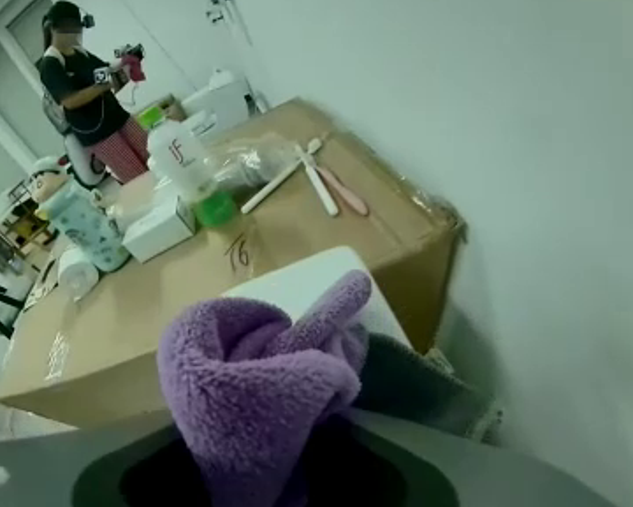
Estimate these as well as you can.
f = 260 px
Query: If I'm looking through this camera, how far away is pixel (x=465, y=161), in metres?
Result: about 0.228 metres
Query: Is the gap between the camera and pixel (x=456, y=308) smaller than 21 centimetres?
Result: no
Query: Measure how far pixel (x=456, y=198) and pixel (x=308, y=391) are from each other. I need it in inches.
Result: about 10.4 inches
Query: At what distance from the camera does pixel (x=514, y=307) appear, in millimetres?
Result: about 226 millimetres
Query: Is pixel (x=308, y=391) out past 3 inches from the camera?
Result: no
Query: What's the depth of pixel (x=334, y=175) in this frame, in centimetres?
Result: about 38.1 centimetres
